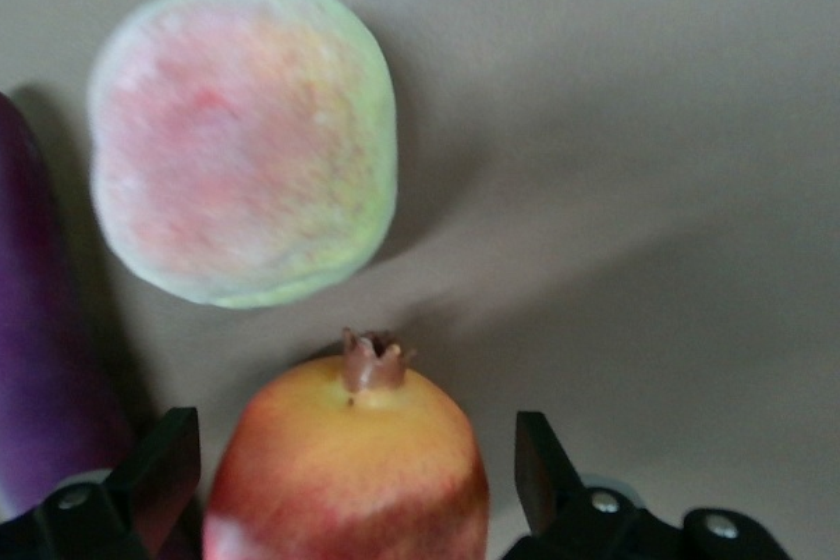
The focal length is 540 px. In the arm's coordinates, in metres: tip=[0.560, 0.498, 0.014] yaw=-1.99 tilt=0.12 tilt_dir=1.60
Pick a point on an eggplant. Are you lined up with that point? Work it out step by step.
Eggplant: pixel (18, 322)
Going straight down, the gripper lands at: (362, 424)
Error right in the picture ~ -0.096 m
Error up in the picture ~ 0.035 m
Picture right, in the arm's axes = (cos(yaw), sin(yaw)) = (cos(-1.99), sin(-1.99)) = (-0.407, -0.913)
Picture up, in the arm's axes = (-sin(yaw), cos(yaw)) = (0.913, -0.407)
Move = error right * picture right + error up * picture up = -0.096 * (-0.407, -0.913) + 0.035 * (0.913, -0.407) = (0.071, 0.073) m
Goal = tip + move = (0.560, 0.498) + (0.071, 0.073) = (0.631, 0.571) m
Distance to move = sqrt(0.071**2 + 0.073**2) = 0.102 m
Lined up (within 0.02 m)? 0.102 >= 0.02, so no
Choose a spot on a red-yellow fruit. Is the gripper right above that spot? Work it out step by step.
Red-yellow fruit: pixel (351, 463)
Going straight down, the gripper lands at: (362, 424)
Error right in the picture ~ 0.004 m
Error up in the picture ~ 0.014 m, after correcting for the viewing angle (in raw pixels, the point is below the landing spot)
Picture right, in the arm's axes = (cos(yaw), sin(yaw)) = (cos(-1.99), sin(-1.99)) = (-0.407, -0.913)
Picture up, in the arm's axes = (-sin(yaw), cos(yaw)) = (0.913, -0.407)
Move = error right * picture right + error up * picture up = 0.004 * (-0.407, -0.913) + 0.014 * (0.913, -0.407) = (0.011, -0.009) m
Goal = tip + move = (0.560, 0.498) + (0.011, -0.009) = (0.571, 0.489) m
Distance to move = sqrt(0.011**2 + (-0.009)**2) = 0.014 m
Lined up (within 0.02 m)? 0.014 < 0.02, so yes
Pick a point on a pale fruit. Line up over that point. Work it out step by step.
Pale fruit: pixel (243, 142)
Going straight down, the gripper lands at: (362, 424)
Error right in the picture ~ -0.013 m
Error up in the picture ~ 0.085 m
Picture right, in the arm's axes = (cos(yaw), sin(yaw)) = (cos(-1.99), sin(-1.99)) = (-0.407, -0.913)
Picture up, in the arm's axes = (-sin(yaw), cos(yaw)) = (0.913, -0.407)
Move = error right * picture right + error up * picture up = -0.013 * (-0.407, -0.913) + 0.085 * (0.913, -0.407) = (0.083, -0.023) m
Goal = tip + move = (0.560, 0.498) + (0.083, -0.023) = (0.643, 0.475) m
Distance to move = sqrt(0.083**2 + (-0.023)**2) = 0.086 m
Lined up before the move (within 0.02 m)? 0.086 >= 0.02, so no
